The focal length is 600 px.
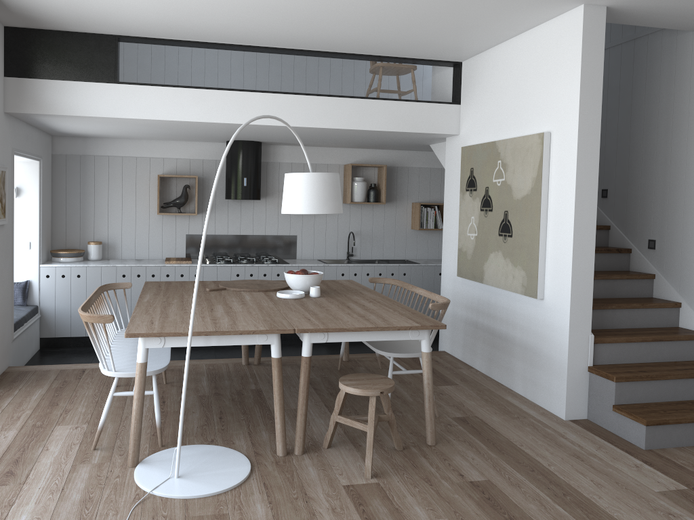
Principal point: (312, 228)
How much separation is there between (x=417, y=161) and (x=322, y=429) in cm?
459

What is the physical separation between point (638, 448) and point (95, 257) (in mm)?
5488

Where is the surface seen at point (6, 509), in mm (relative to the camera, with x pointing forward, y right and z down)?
(2818, -1436, 1326)

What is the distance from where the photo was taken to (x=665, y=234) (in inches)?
191

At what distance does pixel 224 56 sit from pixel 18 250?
9.83 ft

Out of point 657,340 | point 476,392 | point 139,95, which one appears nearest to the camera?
point 657,340

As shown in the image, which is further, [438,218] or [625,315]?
[438,218]

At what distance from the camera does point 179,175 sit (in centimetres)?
679

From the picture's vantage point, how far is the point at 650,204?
16.4 feet

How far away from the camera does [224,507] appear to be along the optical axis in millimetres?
2881

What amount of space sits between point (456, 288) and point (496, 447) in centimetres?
228

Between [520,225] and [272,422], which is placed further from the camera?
[520,225]

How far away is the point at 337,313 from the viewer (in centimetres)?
391

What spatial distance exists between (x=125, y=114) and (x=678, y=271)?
4685mm

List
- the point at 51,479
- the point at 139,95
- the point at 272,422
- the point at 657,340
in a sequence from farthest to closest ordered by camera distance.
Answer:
the point at 139,95
the point at 657,340
the point at 272,422
the point at 51,479

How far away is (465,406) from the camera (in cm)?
439

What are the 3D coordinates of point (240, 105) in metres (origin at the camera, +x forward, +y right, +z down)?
(5.31, -0.64, -1.08)

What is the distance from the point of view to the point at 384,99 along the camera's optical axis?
5.60 metres

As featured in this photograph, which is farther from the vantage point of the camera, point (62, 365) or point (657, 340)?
point (62, 365)

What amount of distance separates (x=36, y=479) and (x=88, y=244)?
3940 millimetres

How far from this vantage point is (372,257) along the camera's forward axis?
7.65m

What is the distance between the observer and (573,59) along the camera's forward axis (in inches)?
162

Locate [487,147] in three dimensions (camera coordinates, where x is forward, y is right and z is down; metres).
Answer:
(5.13, 1.50, -0.69)
